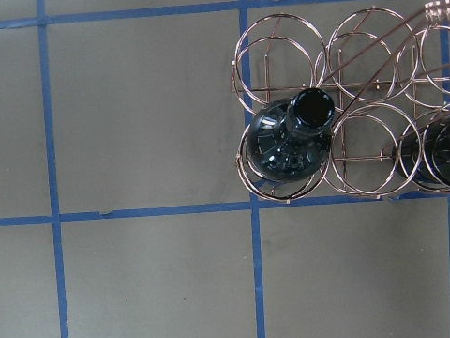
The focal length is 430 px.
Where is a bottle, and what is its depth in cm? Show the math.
Pixel: (296, 150)
Edges: (247, 135), (331, 135)
Apparent size = 331 − 247 = 84 px
Actual size ≈ 7.0 cm
Distance from the camera = focal length × actual size ÷ apparent size = 430 × 7.0 ÷ 84 = 35.8 cm
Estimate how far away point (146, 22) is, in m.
0.516
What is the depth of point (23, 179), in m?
0.529
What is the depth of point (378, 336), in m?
0.532
